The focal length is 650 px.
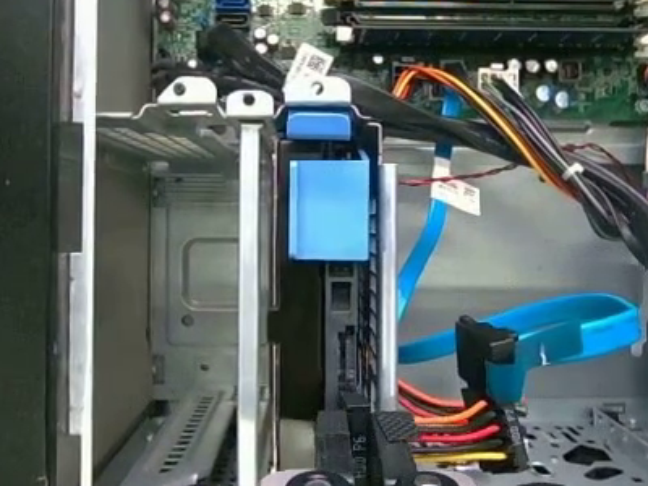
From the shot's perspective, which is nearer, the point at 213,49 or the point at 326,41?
the point at 213,49

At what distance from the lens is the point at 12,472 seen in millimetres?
154

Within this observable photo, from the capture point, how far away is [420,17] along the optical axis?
11.86 inches

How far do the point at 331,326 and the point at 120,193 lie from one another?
0.134 meters

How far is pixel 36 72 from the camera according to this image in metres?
0.149

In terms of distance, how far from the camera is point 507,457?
0.180m

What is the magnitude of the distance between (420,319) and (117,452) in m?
0.156

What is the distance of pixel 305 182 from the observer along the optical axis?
16.6 centimetres

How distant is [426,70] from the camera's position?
27.4cm

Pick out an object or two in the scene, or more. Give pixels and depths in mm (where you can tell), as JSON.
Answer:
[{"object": "disk", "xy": [329, 222], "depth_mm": 166}, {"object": "cage", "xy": [195, 284], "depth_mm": 323}, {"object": "blue data cable", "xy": [543, 332]}]

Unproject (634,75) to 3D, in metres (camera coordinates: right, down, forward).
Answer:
(0.152, -0.082, 0.309)

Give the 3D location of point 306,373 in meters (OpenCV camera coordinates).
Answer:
(-0.005, 0.035, 0.176)

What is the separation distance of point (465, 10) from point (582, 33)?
2.11 inches

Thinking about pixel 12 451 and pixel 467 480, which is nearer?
pixel 467 480

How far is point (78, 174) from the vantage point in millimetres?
156

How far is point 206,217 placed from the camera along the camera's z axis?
32.2cm

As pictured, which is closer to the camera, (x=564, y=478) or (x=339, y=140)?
(x=339, y=140)

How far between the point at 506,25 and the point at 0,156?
235mm
